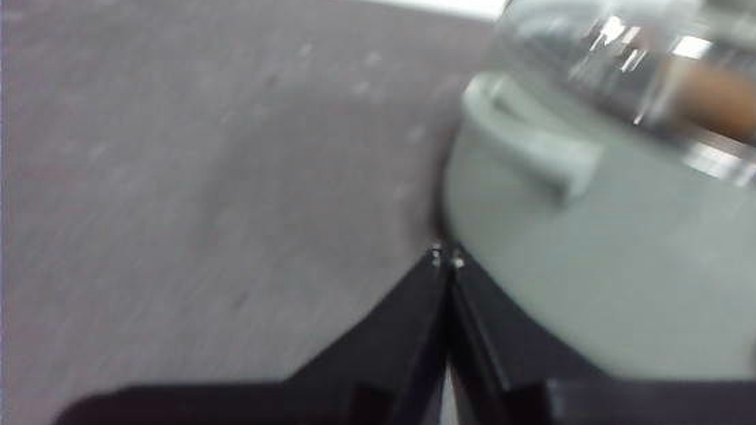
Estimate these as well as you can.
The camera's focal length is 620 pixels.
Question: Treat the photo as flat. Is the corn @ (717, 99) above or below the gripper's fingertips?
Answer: above

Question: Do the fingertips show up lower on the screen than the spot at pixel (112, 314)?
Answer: no

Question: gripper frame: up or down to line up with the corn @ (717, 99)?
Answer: down

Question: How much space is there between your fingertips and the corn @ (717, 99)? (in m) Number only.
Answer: 0.307

